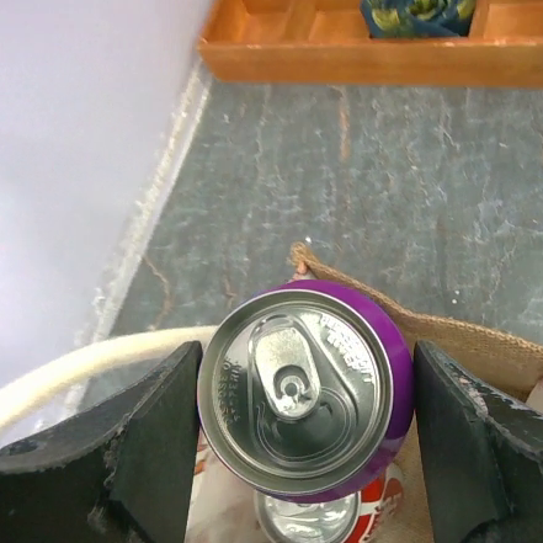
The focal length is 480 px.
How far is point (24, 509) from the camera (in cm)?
5.4
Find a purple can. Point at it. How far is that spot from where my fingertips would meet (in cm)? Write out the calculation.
Where the fingertips would meet: at (310, 350), depth ≈ 14.9 cm
Purple can: at (305, 390), depth ≈ 12.8 cm
Ahead = object depth - fingertip depth = 12.8 - 14.9 = -2.1 cm
Right of the fingertips ≈ -0.1 cm
Down from the fingertips ≈ 0.8 cm
Total distance = √(ahead² + right² + down²) = √((-2.1)² + (-0.1)² + 0.8²) = 2.2 cm
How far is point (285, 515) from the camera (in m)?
0.23
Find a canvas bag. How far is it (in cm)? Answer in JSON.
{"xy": [527, 370], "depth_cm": 20.8}
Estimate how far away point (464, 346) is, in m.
0.21
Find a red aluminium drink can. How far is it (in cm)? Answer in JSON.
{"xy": [323, 534], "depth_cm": 22.6}
